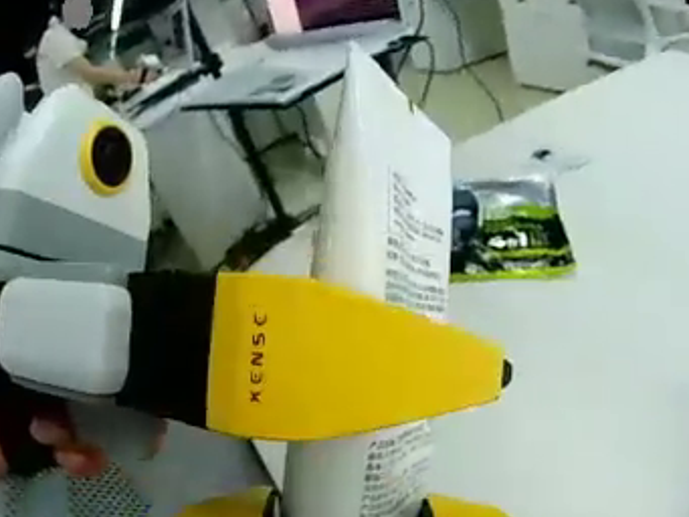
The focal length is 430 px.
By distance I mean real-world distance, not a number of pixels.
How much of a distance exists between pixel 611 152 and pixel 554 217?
16.5 cm

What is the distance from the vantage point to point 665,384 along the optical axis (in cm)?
19.4

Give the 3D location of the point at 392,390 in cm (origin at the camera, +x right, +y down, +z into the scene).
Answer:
(0.7, 2.0, 6.3)

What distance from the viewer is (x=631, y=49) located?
1.379 m

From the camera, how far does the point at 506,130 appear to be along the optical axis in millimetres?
509

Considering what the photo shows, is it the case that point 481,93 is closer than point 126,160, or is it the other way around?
point 126,160

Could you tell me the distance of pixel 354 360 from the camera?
2.43 inches

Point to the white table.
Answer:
(679, 279)

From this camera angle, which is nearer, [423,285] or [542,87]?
[423,285]

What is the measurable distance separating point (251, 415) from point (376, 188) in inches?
2.03

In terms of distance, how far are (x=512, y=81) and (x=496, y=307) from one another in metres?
3.030

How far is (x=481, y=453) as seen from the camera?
0.671 feet

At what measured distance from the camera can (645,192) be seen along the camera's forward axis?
337 millimetres

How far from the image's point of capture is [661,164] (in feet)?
1.203

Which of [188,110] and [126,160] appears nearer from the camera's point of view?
[126,160]

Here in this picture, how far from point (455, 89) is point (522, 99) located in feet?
1.893

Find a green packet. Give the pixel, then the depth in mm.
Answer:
(508, 229), 344 mm

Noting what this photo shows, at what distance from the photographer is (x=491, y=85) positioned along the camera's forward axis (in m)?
2.777

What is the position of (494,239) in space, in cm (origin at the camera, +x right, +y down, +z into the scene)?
(12.4, -1.7, 34.1)
